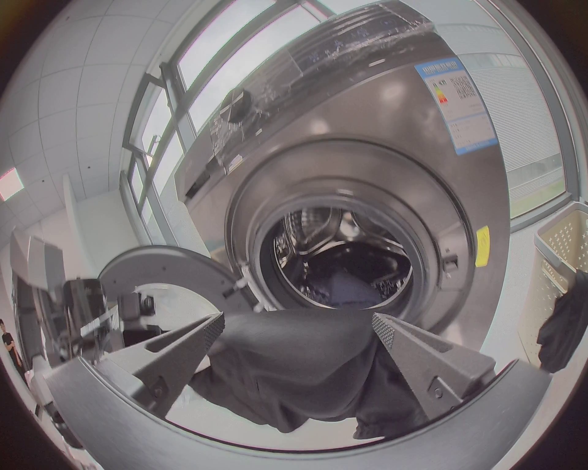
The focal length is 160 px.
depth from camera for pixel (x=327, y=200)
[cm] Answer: approximately 20.6 centimeters
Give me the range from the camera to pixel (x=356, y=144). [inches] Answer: approximately 6.4 inches
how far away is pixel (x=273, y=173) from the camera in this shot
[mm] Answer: approximately 229 millimeters
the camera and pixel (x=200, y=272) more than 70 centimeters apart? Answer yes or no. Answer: no
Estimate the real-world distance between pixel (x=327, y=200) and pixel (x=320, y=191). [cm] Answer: approximately 1.6 centimeters
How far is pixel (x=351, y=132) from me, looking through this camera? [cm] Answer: approximately 15.8 centimeters
